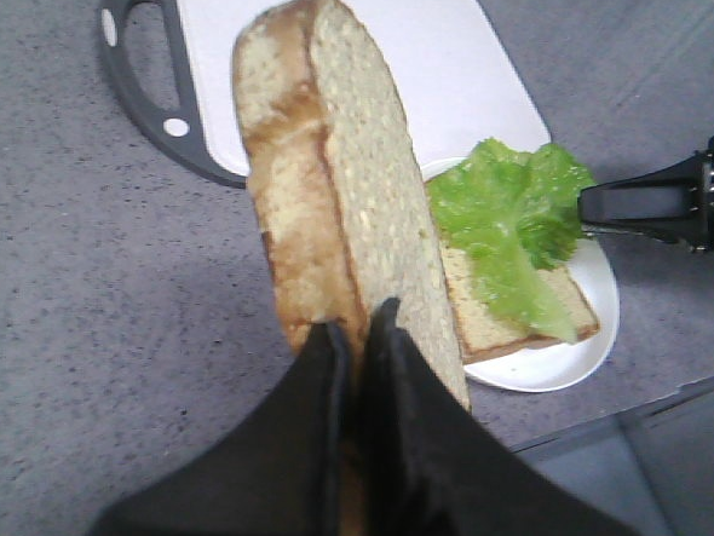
Query: Tell me if the desk at pixel x=87, y=298 is farther away than the bread at pixel x=329, y=201. Yes or no?
Result: yes
Query: Estimate how far from the lens the plate at pixel x=576, y=351 is. Measure in millimeters. Number only.
Result: 408
Query: In terms of distance to the camera, which is greater: point x=539, y=523 or point x=460, y=186?
Result: point x=460, y=186
Query: What's the as-the-crow-flies distance from the plate at pixel x=576, y=351 to the desk at pixel x=87, y=298? Measure in millimeters. Number only.
Result: 310
